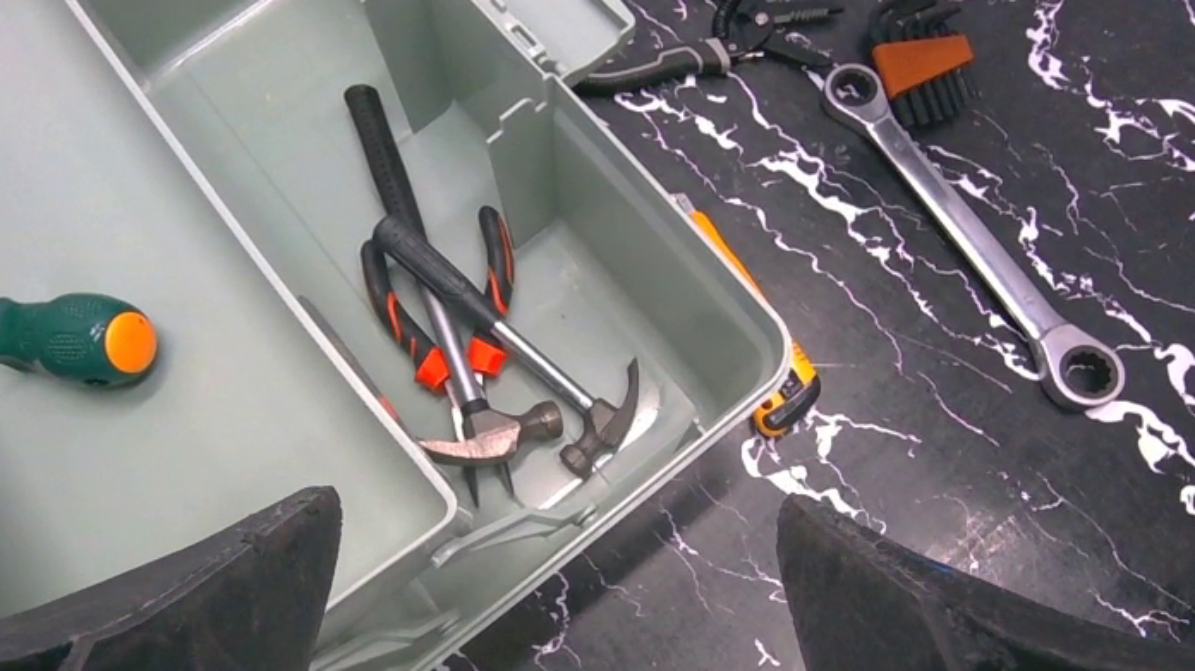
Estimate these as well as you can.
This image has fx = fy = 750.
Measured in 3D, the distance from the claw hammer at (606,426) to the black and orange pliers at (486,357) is three inches.
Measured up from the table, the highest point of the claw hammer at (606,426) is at two inches.
